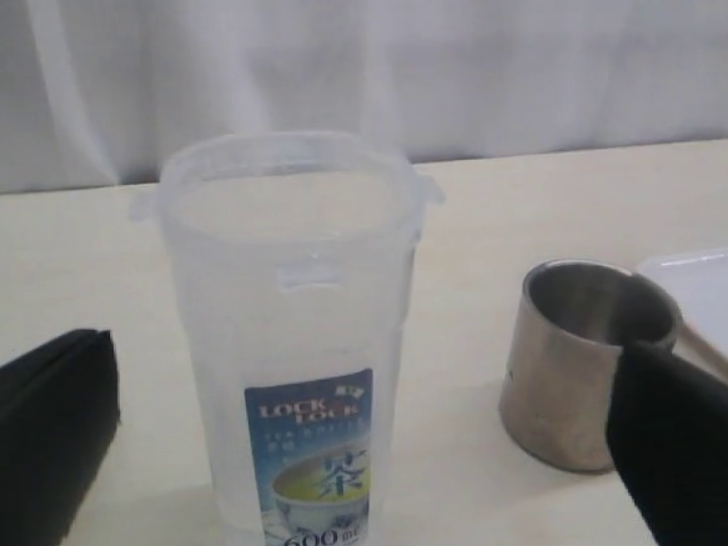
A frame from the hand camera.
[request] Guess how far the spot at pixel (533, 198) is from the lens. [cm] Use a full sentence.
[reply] From where the picture was taken, the spot at pixel (533, 198) is about 54.7 centimetres away.
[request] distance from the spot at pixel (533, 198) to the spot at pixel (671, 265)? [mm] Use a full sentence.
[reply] A straight line from the spot at pixel (533, 198) to the spot at pixel (671, 265) would be 134 millimetres long.
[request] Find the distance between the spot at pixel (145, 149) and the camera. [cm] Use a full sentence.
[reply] The distance from the camera to the spot at pixel (145, 149) is 53.1 centimetres.
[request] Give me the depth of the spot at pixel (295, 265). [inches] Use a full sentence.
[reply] From the viewpoint of this photo, the spot at pixel (295, 265) is 5.9 inches away.
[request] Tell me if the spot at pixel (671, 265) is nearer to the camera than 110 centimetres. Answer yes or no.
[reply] Yes
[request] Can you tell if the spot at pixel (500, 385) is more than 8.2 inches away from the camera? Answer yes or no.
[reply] Yes
